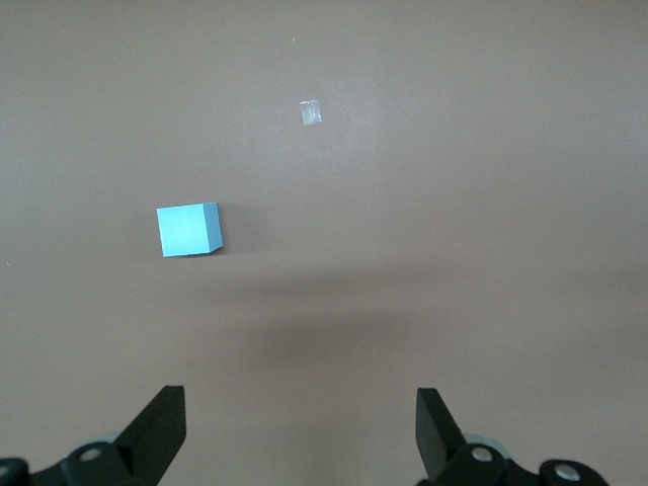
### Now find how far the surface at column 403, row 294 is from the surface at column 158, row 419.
Roughly 0.466 m

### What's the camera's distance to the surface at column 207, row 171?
Roughly 0.534 m

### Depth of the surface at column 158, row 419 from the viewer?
Roughly 0.126 m

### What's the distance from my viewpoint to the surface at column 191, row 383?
Roughly 0.585 m

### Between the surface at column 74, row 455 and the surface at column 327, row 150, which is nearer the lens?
The surface at column 74, row 455

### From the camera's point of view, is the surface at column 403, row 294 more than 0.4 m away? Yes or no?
Yes

